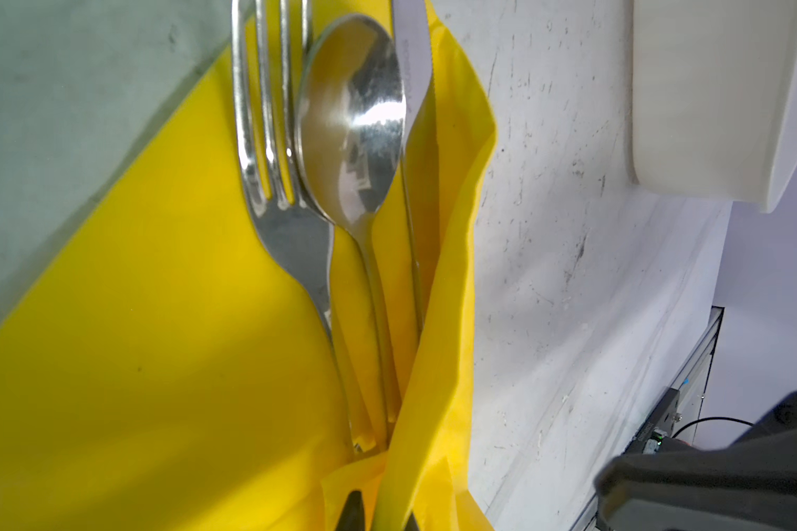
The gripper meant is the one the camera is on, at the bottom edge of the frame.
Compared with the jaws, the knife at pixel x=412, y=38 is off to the right.
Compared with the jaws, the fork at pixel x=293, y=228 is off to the left.
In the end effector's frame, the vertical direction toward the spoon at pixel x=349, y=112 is up.
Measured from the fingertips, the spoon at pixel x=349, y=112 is 0.095 metres away.
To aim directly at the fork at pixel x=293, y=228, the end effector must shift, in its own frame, up.
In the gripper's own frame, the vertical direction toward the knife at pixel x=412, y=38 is up.
